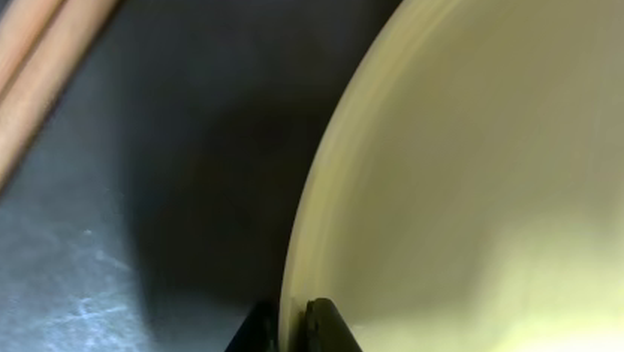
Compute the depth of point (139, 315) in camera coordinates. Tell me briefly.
Estimated at 0.100 metres.
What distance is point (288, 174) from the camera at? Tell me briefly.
Depth: 0.097 metres.
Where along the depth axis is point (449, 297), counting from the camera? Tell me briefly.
0.101 metres.
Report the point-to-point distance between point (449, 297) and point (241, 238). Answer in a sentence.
I get 0.044 metres.
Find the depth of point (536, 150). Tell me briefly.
Approximately 0.097 metres.
